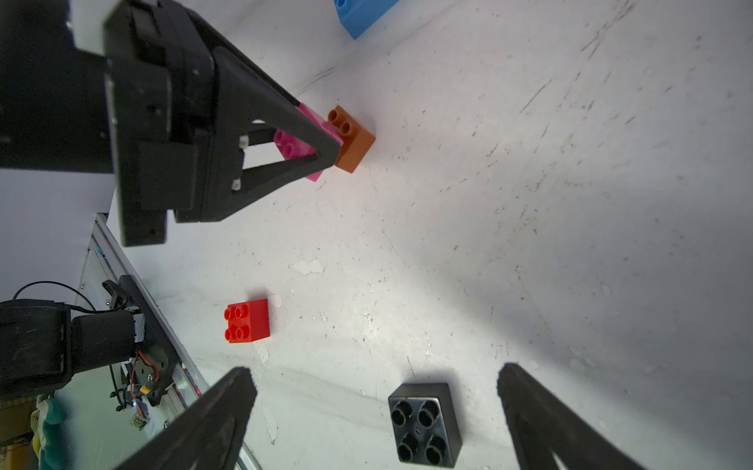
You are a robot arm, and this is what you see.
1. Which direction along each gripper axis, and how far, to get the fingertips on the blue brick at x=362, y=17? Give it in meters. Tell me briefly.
0.009 meters left, 0.133 meters up and 0.184 meters forward in the gripper frame.
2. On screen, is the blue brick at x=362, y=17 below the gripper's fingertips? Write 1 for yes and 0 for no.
0.
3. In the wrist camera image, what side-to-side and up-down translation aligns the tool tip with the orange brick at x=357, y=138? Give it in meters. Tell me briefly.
0.012 meters left and 0.059 meters up.
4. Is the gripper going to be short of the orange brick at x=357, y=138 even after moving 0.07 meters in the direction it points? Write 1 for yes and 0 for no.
1
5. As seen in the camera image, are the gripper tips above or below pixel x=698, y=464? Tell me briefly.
In the camera image, the gripper tips are above pixel x=698, y=464.
